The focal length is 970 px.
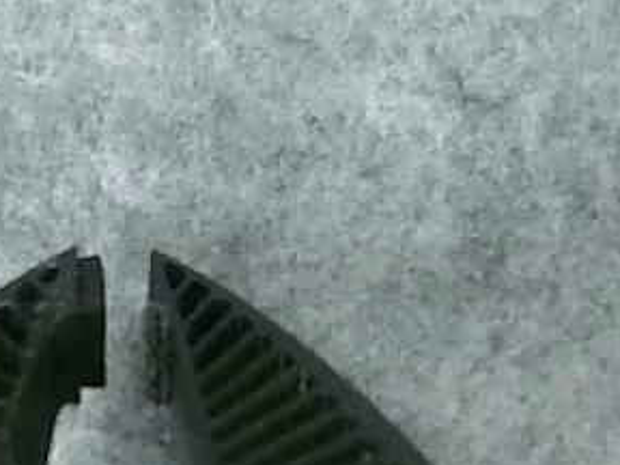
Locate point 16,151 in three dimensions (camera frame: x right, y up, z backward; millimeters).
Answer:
(-46, 12, -148)

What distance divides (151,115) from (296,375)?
5.6 centimetres

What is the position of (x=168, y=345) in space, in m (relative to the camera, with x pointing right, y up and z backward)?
(-0.018, -0.014, -0.122)

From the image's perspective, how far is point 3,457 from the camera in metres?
0.10

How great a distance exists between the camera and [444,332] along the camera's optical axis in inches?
6.40

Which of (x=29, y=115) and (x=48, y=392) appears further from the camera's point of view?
(x=29, y=115)

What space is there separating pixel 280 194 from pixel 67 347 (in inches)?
1.97

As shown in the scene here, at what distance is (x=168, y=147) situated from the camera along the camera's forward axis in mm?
153

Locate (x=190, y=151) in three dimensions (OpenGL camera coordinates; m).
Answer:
(-0.019, 0.013, -0.153)

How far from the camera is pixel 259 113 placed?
0.15m

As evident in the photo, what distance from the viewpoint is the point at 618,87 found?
0.16 metres

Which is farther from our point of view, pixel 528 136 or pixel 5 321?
pixel 528 136

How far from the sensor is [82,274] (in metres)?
0.12

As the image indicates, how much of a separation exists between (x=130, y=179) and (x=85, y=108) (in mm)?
13

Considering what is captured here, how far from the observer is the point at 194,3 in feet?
0.50

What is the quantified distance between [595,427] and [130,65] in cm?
9.4

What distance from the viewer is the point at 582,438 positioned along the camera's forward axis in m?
0.17

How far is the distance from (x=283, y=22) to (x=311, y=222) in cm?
3.2

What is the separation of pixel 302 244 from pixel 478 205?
2.9cm

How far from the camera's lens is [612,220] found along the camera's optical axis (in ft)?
0.54

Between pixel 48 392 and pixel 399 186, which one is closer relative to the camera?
pixel 48 392
